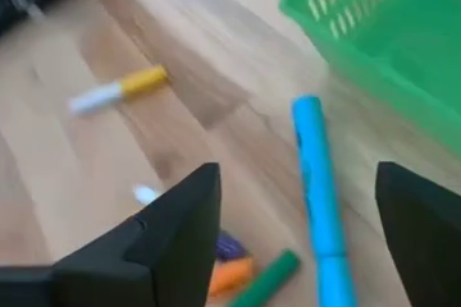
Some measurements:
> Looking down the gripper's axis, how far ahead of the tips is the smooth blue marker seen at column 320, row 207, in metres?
0.084 m.
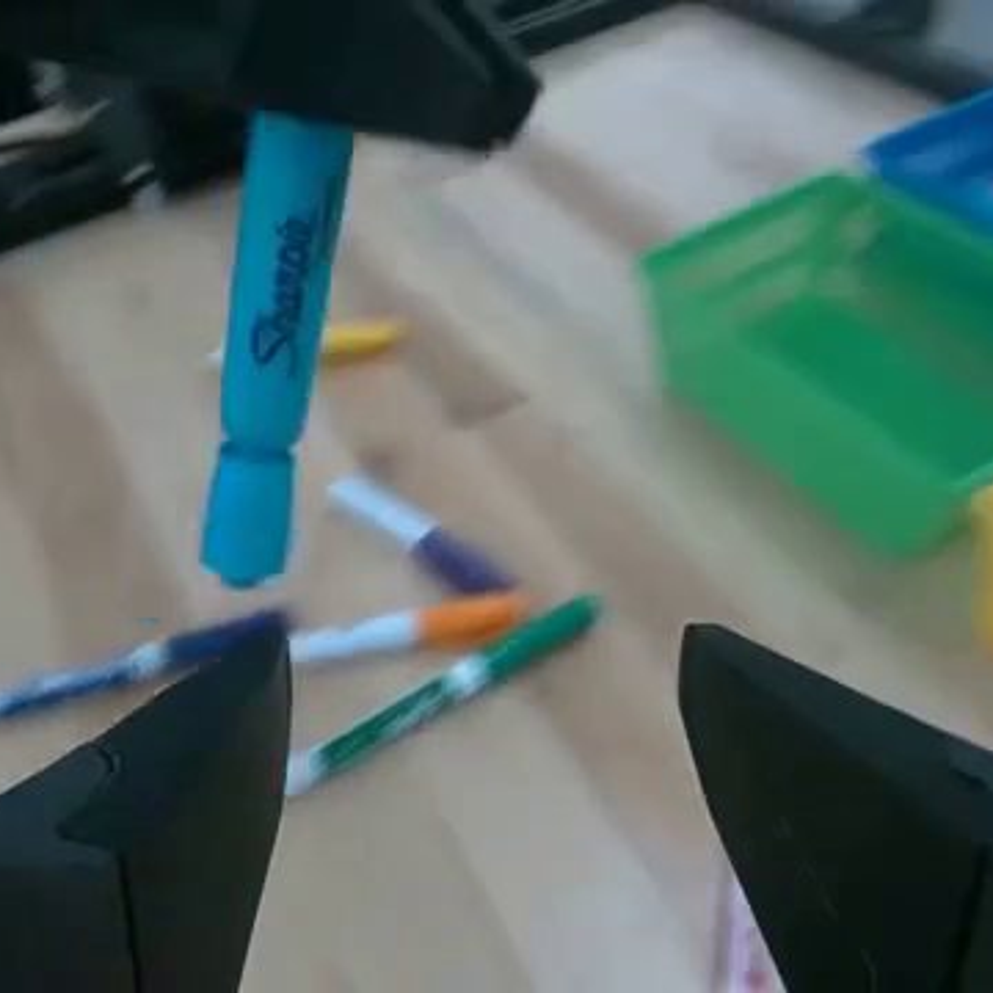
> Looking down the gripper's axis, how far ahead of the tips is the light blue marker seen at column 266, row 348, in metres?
0.061 m.
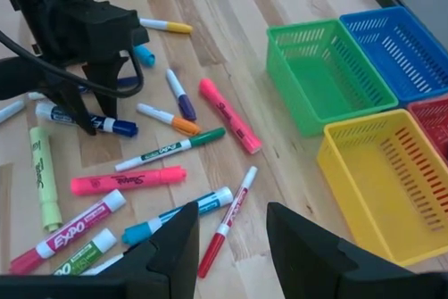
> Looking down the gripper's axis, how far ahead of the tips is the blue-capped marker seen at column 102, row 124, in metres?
0.243 m.
